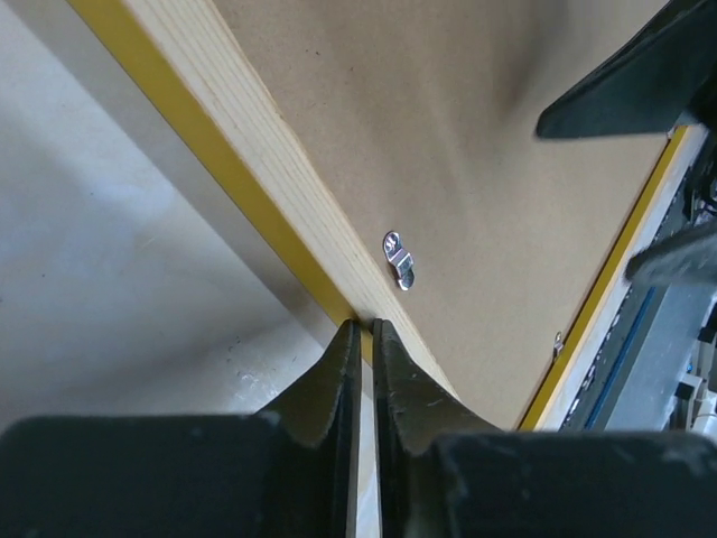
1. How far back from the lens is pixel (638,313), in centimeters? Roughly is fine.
49 centimeters
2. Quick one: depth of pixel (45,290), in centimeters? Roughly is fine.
10 centimeters
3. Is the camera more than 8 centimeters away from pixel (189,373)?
yes
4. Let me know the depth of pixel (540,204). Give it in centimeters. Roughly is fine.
24 centimeters
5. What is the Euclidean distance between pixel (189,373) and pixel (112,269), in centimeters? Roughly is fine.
4 centimeters
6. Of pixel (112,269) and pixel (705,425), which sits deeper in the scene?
pixel (705,425)
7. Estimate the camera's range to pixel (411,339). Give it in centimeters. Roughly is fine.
17 centimeters
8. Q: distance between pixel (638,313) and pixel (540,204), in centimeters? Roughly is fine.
33 centimeters
